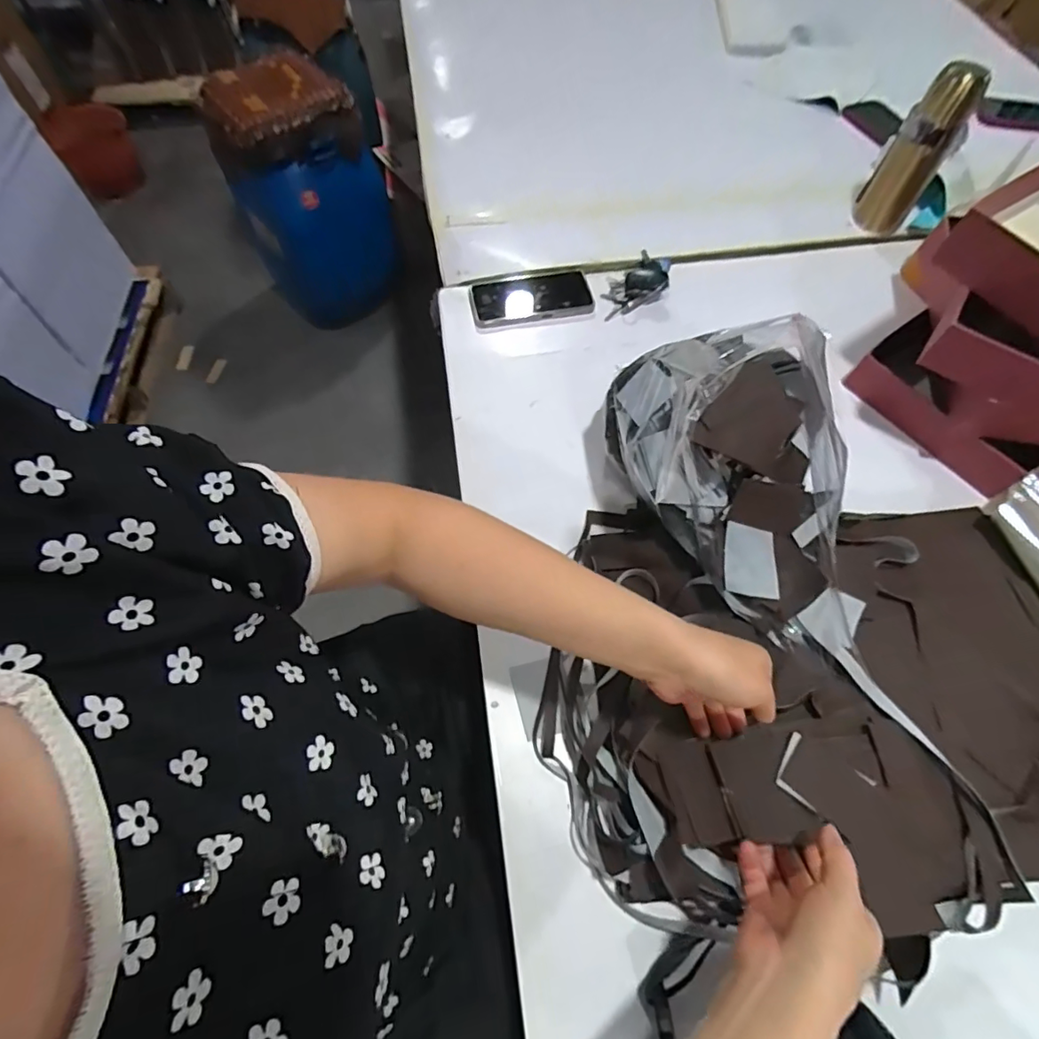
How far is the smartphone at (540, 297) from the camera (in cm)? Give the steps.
Edge pixels: (471, 307), (591, 291)
True span parallel to the image plane ≈ 16.7 cm
Apparent span = √((591 − 471)² + (307 − 291)²) = 121 px
Focal length ≈ 530 px
Depth = focal length × true span / apparent span = 530 × 16.7 / 121 = 73.1 cm
